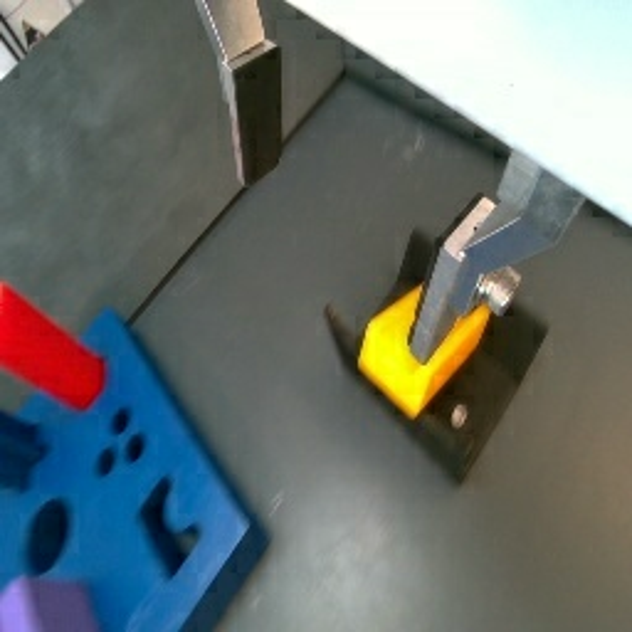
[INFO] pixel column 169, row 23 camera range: 410 millimetres.
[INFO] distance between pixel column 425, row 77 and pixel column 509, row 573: 268 millimetres.
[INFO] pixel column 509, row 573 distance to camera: 256 millimetres.
